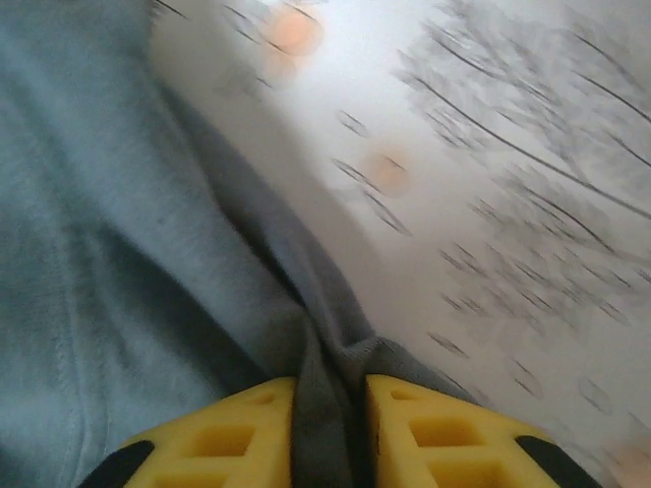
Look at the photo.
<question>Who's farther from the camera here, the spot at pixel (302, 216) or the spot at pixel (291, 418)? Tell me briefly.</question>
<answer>The spot at pixel (302, 216), I'd say.</answer>
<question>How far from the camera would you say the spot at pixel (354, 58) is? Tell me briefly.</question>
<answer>9.3 cm from the camera.</answer>
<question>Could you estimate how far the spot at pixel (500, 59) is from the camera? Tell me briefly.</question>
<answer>8.9 cm or so.</answer>
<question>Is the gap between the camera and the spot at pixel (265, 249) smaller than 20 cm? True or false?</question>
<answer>True</answer>
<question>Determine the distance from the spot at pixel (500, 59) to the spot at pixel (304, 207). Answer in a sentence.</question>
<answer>It comes to 5.6 cm.</answer>
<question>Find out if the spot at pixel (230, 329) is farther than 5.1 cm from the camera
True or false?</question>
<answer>True</answer>
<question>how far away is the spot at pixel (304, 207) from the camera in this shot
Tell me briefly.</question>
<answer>Estimated at 9.5 cm.</answer>
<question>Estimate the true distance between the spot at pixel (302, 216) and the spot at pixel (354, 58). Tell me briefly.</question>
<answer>Close to 3.9 cm.</answer>
